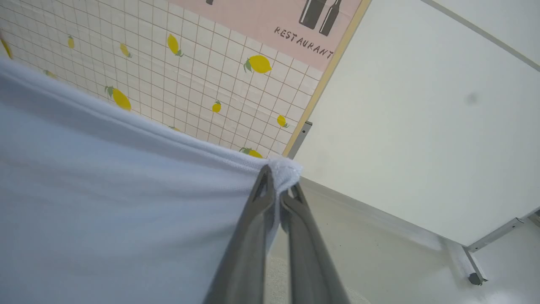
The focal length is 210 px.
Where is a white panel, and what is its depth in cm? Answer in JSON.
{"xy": [422, 127], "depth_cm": 80.4}
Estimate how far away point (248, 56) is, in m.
0.63
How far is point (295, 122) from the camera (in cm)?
71.7
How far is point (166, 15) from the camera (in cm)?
61.0
